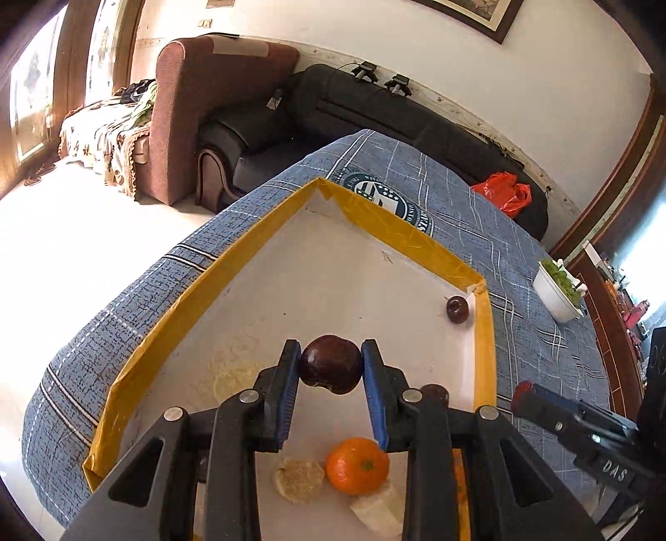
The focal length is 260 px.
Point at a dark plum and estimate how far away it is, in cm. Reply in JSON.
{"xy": [330, 365], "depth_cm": 10.6}
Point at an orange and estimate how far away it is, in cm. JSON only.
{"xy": [357, 465], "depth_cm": 11.4}
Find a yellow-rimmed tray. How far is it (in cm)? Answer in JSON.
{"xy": [175, 312], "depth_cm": 12.0}
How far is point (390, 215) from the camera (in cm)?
26.8
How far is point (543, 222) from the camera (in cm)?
122.7
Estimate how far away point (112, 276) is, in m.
0.856
